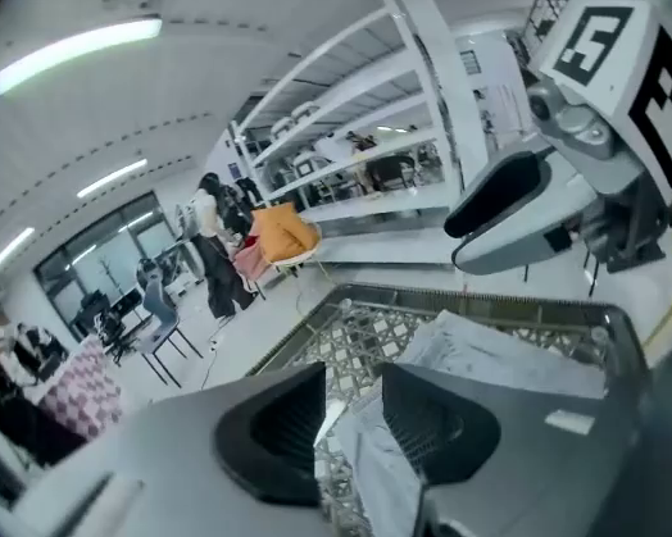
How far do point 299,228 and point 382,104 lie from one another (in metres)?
1.346

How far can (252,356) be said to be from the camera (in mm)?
1432

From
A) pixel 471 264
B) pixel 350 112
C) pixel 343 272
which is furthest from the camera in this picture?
pixel 343 272

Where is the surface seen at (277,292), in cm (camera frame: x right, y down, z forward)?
(-70.4, 29.2, 227.7)

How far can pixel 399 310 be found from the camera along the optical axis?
1.254 feet

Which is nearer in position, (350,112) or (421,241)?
(350,112)

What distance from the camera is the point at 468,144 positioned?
3.738ft

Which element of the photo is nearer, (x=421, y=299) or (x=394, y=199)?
(x=421, y=299)

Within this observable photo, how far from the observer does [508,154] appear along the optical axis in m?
0.095

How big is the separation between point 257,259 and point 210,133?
3.261m

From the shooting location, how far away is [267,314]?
1.927 metres

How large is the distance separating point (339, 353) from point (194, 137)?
187.09 inches

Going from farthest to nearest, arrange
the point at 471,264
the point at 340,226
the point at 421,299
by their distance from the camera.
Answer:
1. the point at 340,226
2. the point at 421,299
3. the point at 471,264

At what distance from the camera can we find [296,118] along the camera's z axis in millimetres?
1582

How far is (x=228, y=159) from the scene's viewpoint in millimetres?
4578

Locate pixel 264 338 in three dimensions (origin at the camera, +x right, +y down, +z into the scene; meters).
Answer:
(-0.623, 0.611, 1.584)

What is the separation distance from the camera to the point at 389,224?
223.3cm

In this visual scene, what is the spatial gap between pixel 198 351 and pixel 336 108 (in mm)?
2494

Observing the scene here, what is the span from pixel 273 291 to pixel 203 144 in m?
3.771

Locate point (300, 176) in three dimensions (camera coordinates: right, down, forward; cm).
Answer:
(-38.5, -98.8, 194.5)

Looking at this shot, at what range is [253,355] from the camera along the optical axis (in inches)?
56.70

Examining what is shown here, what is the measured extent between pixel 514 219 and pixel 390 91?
5.530ft

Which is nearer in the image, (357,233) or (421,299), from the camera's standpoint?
(421,299)
